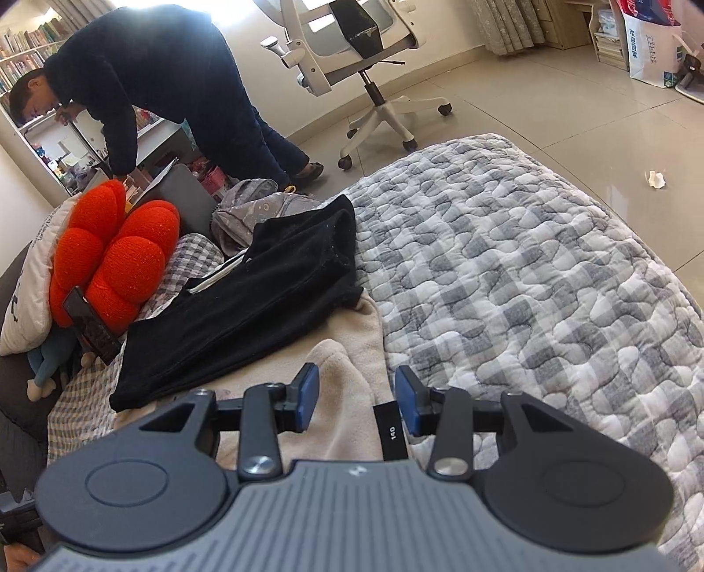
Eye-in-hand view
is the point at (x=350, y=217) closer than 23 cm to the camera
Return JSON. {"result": false}
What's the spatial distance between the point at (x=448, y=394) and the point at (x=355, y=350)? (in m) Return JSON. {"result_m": 0.117}
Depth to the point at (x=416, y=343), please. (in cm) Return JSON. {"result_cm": 19.9}
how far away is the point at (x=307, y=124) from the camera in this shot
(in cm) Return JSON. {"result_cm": 195.9}
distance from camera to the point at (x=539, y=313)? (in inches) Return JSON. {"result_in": 6.5}
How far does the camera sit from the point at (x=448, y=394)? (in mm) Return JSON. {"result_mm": 89}
